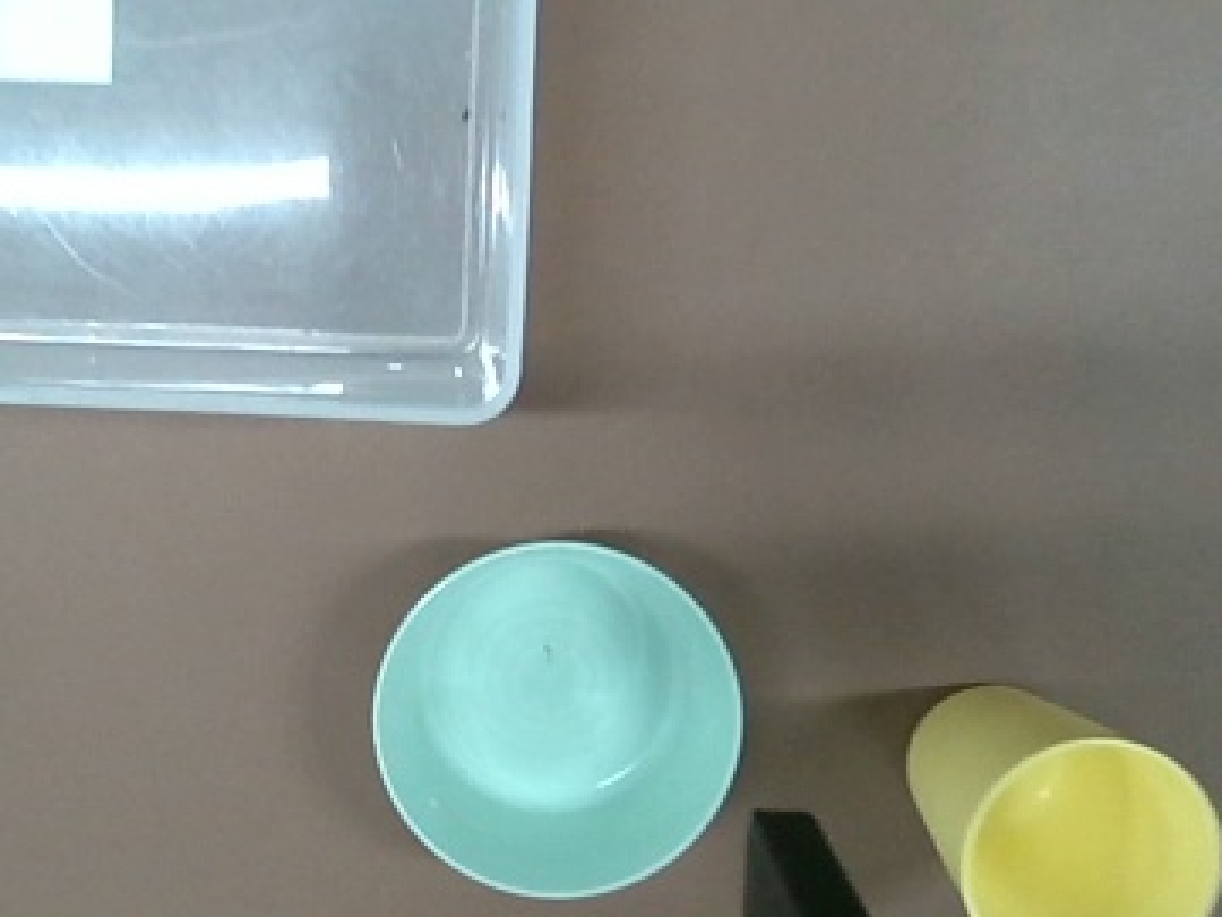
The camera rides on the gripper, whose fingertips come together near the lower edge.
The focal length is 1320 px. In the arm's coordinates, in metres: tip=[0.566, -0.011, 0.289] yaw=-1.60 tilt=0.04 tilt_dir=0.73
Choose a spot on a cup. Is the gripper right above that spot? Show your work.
Cup: at (1081, 843)
Where the gripper would land: (442, 519)
Error right in the picture ≈ 0.212 m
Error up in the picture ≈ -0.109 m
Picture right, in the arm's axes = (cos(yaw), sin(yaw)) = (cos(-1.60), sin(-1.60)) = (-0.029, -1.000)
Picture up, in the arm's axes = (-sin(yaw), cos(yaw)) = (1.000, -0.029)
Move = error right × picture right + error up × picture up = 0.212 × (-0.029, -1.000) + (-0.109) × (1.000, -0.029) = (-0.115, -0.209) m
Target = tip + move = (0.566, -0.011) + (-0.115, -0.209) = (0.451, -0.220) m
Length of the move = √((-0.115)² + (-0.209)²) = 0.239 m
Lined up (within 0.02 m)? 0.239 ≥ 0.02, so no
